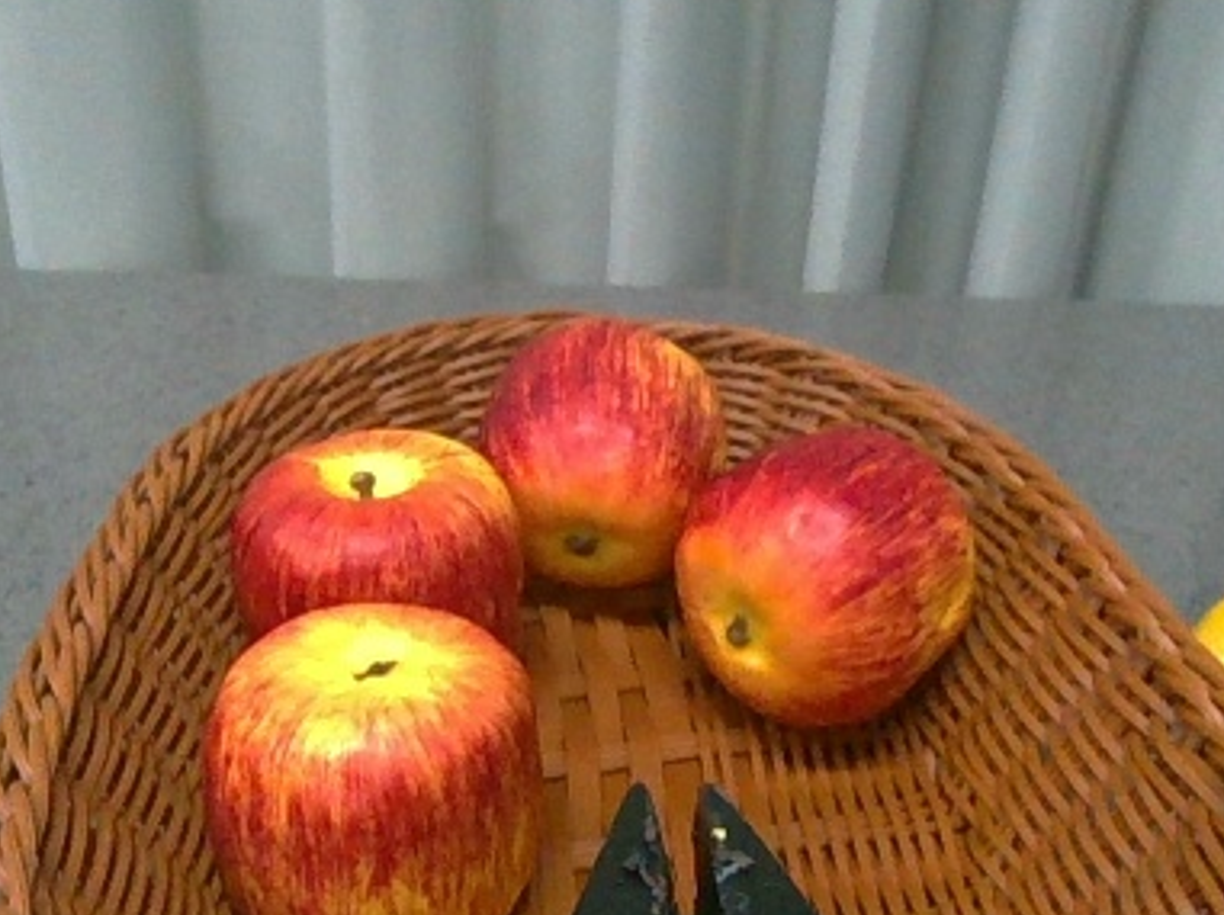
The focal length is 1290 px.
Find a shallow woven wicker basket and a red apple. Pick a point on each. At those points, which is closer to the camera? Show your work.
Shallow woven wicker basket: pixel (1081, 862), depth ≈ 26.2 cm
Red apple: pixel (602, 435), depth ≈ 33.9 cm
Compare the depths: 26.2 < 33.9
Answer: shallow woven wicker basket
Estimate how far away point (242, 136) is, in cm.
66.8
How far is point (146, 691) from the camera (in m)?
0.282
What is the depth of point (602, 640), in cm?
36.2
